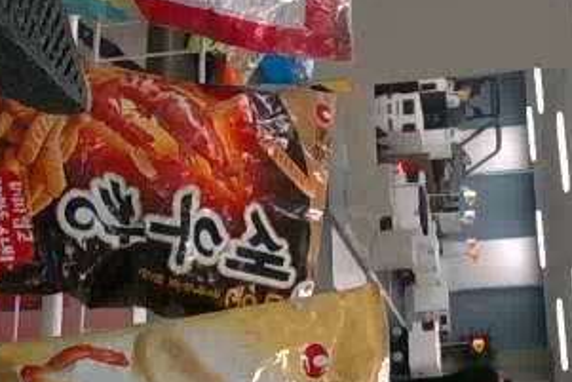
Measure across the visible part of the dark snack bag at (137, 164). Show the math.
Physical span ≈ 13.6 cm
Edges: (130, 304), (142, 73)
Apparent span = √((142 − 130)² + (304 − 73)²) = 231 px
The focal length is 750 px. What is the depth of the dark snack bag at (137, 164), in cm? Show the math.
Depth = focal length × physical span ÷ apparent span = 750 × 13.6 ÷ 231 = 44.2 cm
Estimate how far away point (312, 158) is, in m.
0.459
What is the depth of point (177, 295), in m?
0.408
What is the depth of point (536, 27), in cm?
225.7
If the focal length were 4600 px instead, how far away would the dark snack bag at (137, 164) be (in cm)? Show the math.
Depth = focal length × physical span ÷ apparent span = 4600 × 13.6 ÷ 231 = 270.8 cm
